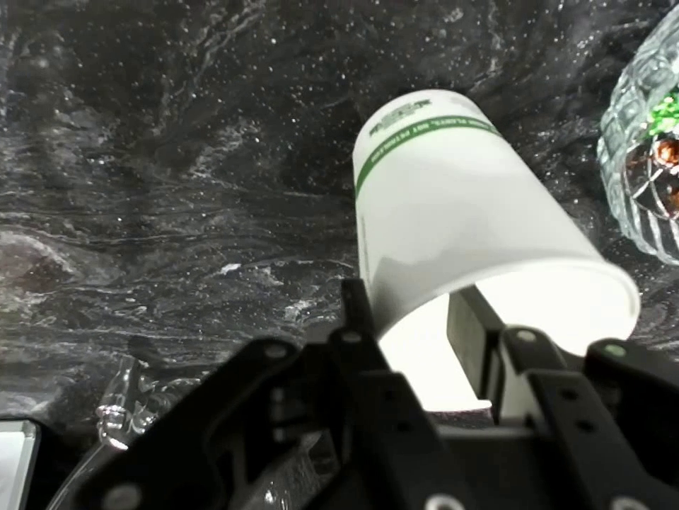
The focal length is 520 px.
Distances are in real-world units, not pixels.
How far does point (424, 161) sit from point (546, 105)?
8.5cm

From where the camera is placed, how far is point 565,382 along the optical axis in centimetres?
10.4

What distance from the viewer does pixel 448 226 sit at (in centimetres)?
15.9

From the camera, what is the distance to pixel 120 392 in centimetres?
37.2

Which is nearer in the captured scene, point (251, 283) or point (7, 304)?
point (251, 283)

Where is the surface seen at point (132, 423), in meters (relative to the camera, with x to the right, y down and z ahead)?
(-0.150, 0.122, 0.369)

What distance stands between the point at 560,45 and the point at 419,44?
0.06 metres

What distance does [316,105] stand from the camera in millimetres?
244

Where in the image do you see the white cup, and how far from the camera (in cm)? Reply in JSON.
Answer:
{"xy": [455, 191], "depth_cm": 16.8}

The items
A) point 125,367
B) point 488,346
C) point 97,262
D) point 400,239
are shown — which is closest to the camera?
point 488,346

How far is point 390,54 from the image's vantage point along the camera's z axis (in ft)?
0.73

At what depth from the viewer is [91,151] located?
10.86 inches

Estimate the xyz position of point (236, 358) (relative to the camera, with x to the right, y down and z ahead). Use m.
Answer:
(-0.023, 0.023, 0.116)

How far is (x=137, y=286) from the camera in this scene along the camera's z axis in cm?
36.8

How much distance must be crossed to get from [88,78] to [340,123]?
0.12 meters

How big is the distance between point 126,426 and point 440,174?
0.30m

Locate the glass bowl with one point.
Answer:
[619, 163]

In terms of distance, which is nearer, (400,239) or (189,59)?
(400,239)

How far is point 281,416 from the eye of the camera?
0.12 meters
